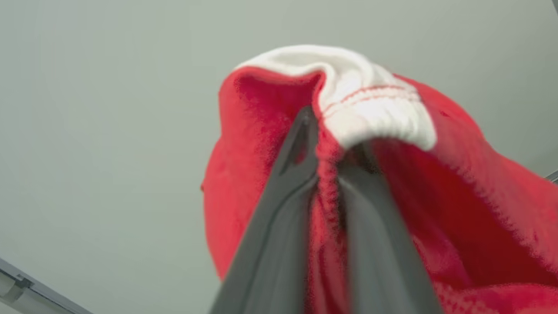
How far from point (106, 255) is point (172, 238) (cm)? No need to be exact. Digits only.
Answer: 14
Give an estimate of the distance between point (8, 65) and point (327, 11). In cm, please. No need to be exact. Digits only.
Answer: 46
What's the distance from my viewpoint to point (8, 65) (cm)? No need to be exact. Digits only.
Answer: 55
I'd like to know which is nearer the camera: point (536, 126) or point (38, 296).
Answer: point (536, 126)
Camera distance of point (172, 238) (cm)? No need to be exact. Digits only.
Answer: 74
